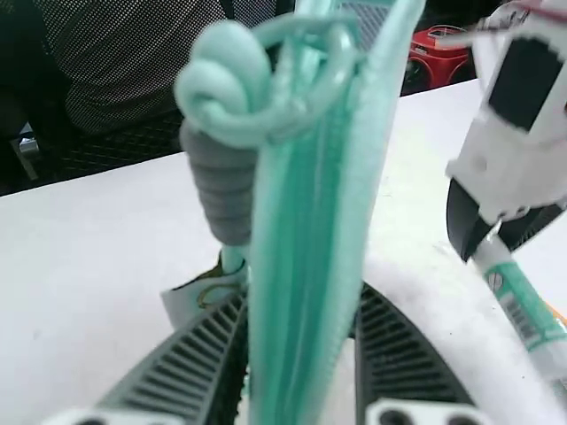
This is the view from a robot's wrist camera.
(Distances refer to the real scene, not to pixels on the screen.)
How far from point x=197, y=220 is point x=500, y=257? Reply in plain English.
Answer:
The segment joining point x=500, y=257 and point x=197, y=220 has a length of 9.4 in.
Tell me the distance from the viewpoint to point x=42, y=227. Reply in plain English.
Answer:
In this image, the depth of point x=42, y=227 is roughly 13.8 in.
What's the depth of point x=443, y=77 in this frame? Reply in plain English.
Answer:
Along the camera's viewing axis, point x=443, y=77 is 50.6 in out.
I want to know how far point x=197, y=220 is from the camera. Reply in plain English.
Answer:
The scene depth at point x=197, y=220 is 13.8 in.
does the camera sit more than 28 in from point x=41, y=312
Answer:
No
